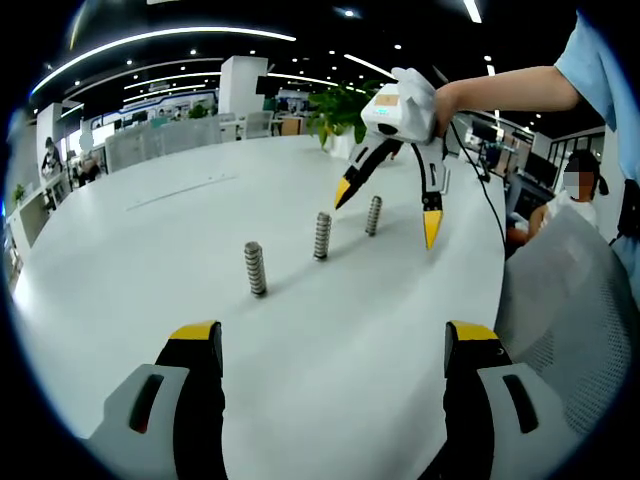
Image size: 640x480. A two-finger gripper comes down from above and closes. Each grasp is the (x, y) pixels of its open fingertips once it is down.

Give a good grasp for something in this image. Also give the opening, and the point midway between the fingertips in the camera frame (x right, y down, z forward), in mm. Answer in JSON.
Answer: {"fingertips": [[307, 238], [337, 238]], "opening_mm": 33, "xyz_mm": [-6, 6, 234]}

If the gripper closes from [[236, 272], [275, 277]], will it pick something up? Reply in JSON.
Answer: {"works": true}

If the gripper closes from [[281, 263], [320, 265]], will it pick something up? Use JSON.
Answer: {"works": false, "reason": "misses"}

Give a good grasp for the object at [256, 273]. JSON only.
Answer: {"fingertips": [[242, 266], [269, 280]]}

